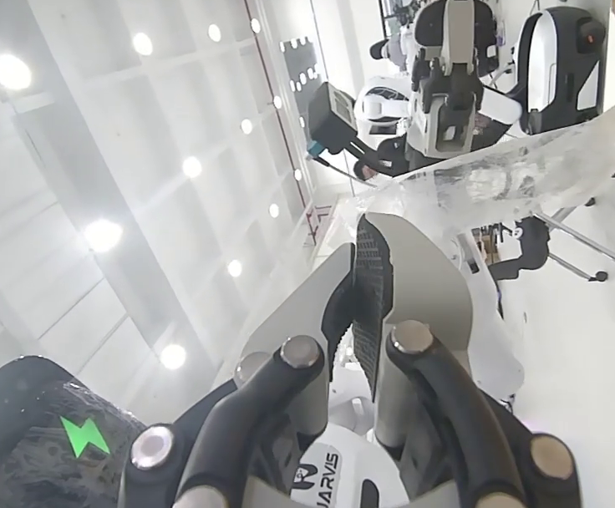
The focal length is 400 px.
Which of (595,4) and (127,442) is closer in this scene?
(127,442)

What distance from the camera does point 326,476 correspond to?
0.409m

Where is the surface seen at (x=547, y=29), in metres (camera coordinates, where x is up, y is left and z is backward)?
(1.094, -1.150, -1.750)

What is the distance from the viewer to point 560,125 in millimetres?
1860

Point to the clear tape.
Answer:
(552, 154)

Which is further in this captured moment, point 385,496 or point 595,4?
point 595,4

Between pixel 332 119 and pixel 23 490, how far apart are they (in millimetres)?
435

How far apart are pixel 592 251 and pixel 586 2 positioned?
1348mm

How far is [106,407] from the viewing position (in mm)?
486

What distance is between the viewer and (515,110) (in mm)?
2007

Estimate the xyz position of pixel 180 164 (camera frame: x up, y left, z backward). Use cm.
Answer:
(129.5, 185.5, -606.2)

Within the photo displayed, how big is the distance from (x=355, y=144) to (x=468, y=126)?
0.319 ft

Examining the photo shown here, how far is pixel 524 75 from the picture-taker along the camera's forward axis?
1995mm

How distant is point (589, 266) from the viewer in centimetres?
212.7

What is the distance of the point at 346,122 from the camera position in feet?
1.068

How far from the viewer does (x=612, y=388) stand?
1.936 meters

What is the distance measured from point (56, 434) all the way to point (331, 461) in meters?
0.276
